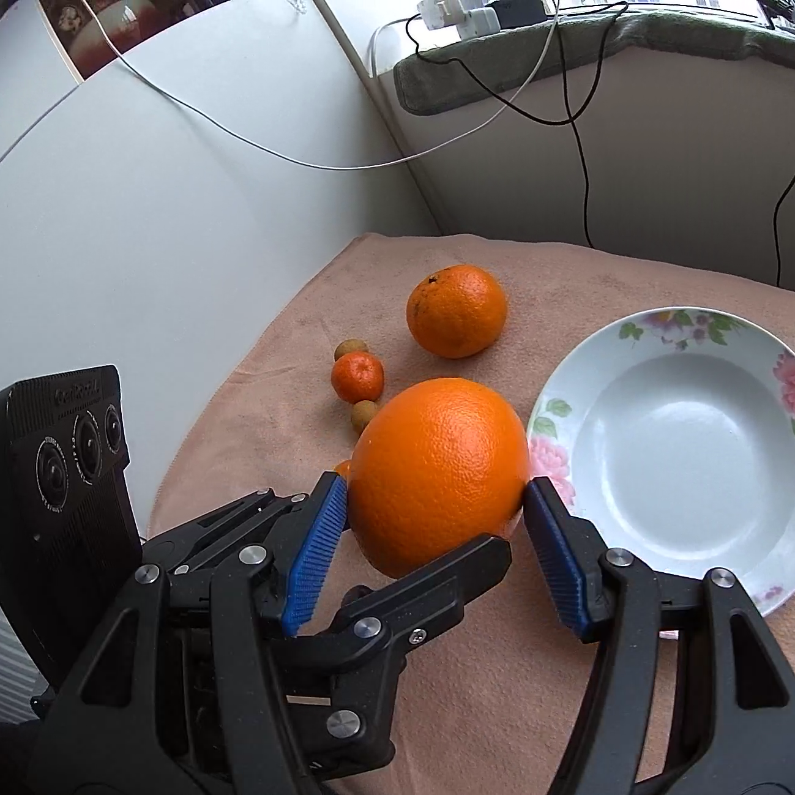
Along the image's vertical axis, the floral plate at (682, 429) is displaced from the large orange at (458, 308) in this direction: down.
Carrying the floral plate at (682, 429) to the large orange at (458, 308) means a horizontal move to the left in the frame.
